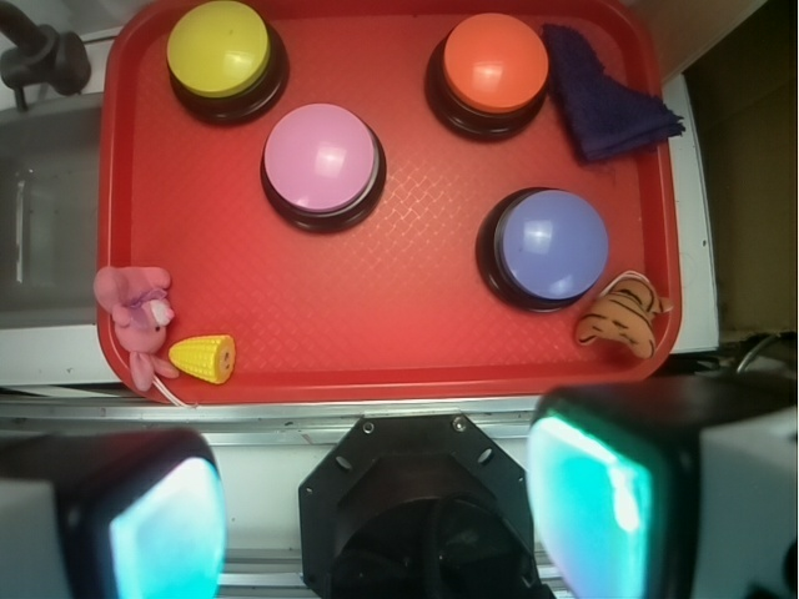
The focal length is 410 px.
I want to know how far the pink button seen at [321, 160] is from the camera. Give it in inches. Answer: approx. 10.4 inches
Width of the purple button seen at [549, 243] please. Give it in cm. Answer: approx. 7.5 centimeters
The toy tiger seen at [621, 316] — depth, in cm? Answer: approx. 26.6 centimeters
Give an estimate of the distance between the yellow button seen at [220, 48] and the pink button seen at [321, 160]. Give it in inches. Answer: approx. 4.2 inches
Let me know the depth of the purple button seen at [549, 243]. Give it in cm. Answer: approx. 26.5 centimeters
